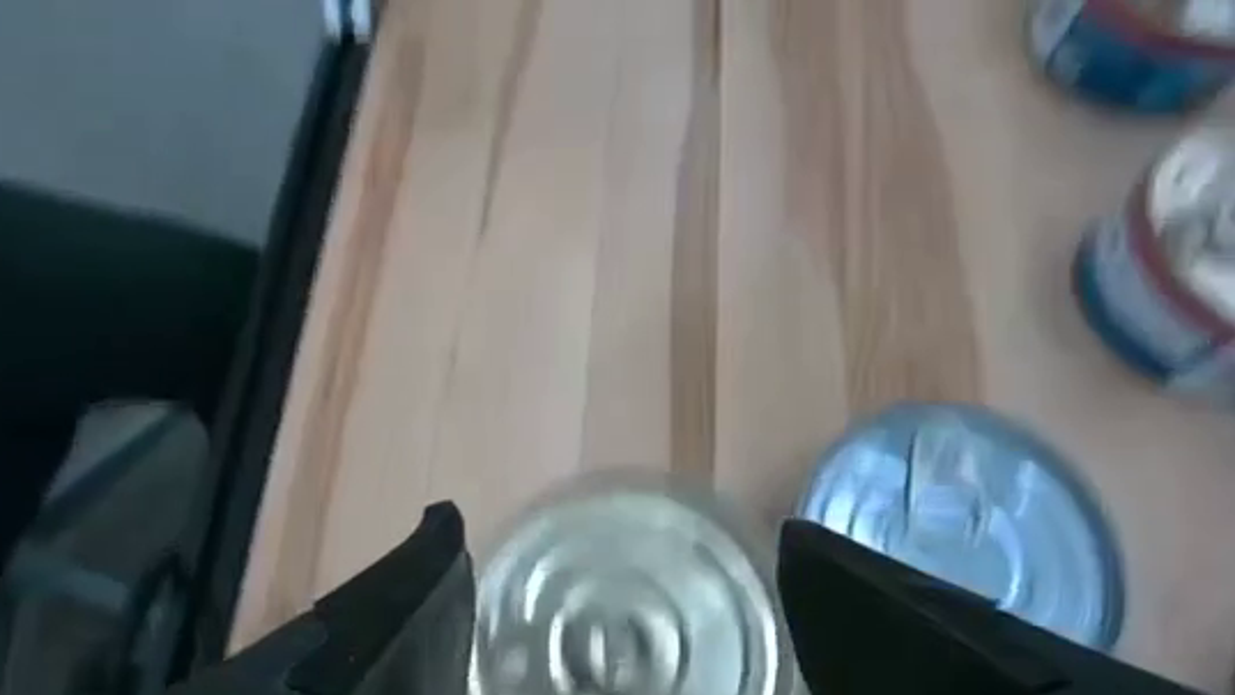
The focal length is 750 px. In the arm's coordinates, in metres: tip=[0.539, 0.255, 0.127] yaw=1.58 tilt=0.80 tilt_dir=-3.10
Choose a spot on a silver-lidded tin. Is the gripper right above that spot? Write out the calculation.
Silver-lidded tin: pixel (939, 484)
Spot straight below the gripper: (616, 659)
Error right in the image: about 0.088 m
Error up in the image: about 0.041 m
Image right, in the arm's axes = (cos(yaw), sin(yaw)) = (cos(1.58), sin(1.58)) = (-0.009, 1.000)
Image up, in the arm's axes = (-sin(yaw), cos(yaw)) = (-1.000, -0.009)
Move = error right * image right + error up * image up = 0.088 * (-0.009, 1.000) + 0.041 * (-1.000, -0.009) = (-0.042, 0.088) m
Goal = tip + move = (0.539, 0.255) + (-0.042, 0.088) = (0.497, 0.343) m
Distance to move = sqrt((-0.042)^2 + 0.088^2) = 0.098 m
Lined up (within 0.02 m)? 0.098 >= 0.02, so no
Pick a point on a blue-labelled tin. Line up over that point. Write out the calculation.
Blue-labelled tin: pixel (1144, 56)
Spot straight below the gripper: (616, 659)
Error right in the image: about 0.198 m
Error up in the image: about 0.206 m
Image right, in the arm's axes = (cos(yaw), sin(yaw)) = (cos(1.58), sin(1.58)) = (-0.009, 1.000)
Image up, in the arm's axes = (-sin(yaw), cos(yaw)) = (-1.000, -0.009)
Move = error right * image right + error up * image up = 0.198 * (-0.009, 1.000) + 0.206 * (-1.000, -0.009) = (-0.208, 0.196) m
Goal = tip + move = (0.539, 0.255) + (-0.208, 0.196) = (0.331, 0.451) m
Distance to move = sqrt((-0.208)^2 + 0.196^2) = 0.286 m
Lined up already (within 0.02 m)? 0.286 >= 0.02, so no
